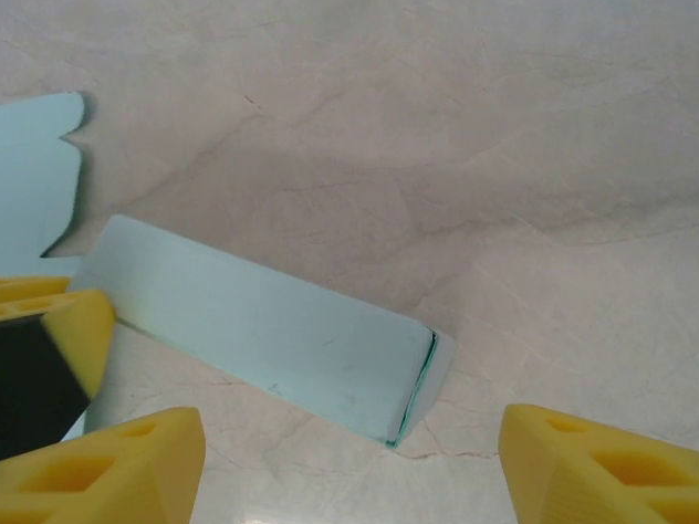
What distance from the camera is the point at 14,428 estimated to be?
12.9 cm

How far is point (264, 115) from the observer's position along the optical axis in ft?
0.980

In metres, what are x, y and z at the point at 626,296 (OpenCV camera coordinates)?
(0.139, 0.017, 0.218)

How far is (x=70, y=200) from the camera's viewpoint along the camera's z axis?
0.335 meters

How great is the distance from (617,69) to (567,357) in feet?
0.519

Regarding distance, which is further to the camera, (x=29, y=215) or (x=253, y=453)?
(x=29, y=215)

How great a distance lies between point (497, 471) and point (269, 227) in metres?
0.193

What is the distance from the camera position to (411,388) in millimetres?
142

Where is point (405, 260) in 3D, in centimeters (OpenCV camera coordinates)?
(3.2, -0.1, 25.4)

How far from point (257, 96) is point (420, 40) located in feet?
0.381

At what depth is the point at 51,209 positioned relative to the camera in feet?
1.126

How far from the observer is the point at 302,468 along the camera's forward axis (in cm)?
25.1

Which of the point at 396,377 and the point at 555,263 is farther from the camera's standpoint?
the point at 555,263

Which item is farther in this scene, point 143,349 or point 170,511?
point 143,349

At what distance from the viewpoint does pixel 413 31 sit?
0.906ft

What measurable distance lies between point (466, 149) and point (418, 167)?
0.029 metres

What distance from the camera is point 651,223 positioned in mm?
220

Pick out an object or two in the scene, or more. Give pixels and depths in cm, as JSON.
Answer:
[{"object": "long double-layered strip", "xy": [270, 328], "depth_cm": 15.8}]
